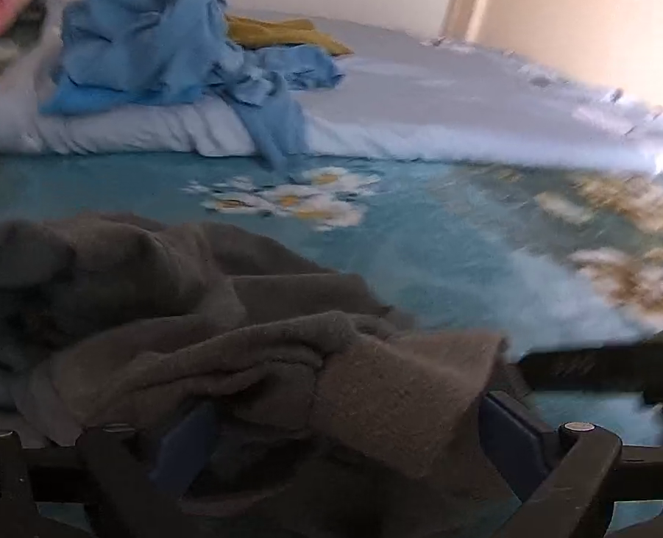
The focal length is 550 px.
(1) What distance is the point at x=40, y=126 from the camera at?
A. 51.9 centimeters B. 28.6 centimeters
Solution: A
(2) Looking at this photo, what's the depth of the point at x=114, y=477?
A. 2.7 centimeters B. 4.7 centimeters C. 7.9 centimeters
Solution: C
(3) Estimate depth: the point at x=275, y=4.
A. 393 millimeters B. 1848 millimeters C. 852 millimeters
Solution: B
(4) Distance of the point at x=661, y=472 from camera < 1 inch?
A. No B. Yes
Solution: A
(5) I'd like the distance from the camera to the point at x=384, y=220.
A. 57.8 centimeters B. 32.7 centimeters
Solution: A
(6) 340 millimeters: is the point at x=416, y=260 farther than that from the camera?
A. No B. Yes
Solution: B
